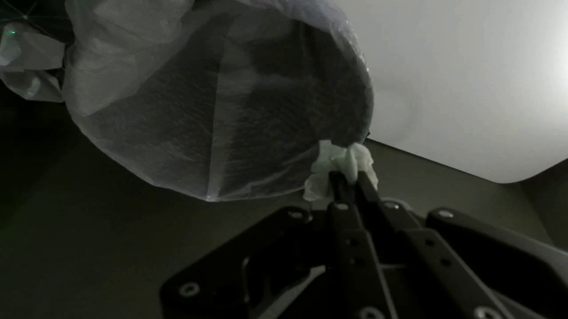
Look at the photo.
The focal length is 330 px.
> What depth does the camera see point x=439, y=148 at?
~816 mm
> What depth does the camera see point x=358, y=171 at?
~164 mm
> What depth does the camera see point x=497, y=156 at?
~854 mm
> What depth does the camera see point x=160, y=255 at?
~414 mm
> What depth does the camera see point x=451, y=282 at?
~79 mm
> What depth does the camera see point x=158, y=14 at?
~226 mm
